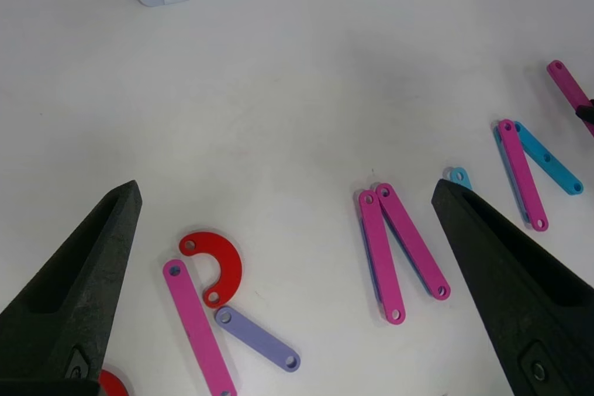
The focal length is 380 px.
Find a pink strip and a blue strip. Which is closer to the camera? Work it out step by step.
Pink strip: pixel (210, 361), depth ≈ 31.6 cm
Blue strip: pixel (538, 152), depth ≈ 42.9 cm
Depths: 31.6 < 42.9
Closer to the camera: pink strip
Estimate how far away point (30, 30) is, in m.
0.35
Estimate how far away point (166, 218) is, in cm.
33.9
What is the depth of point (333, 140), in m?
0.39
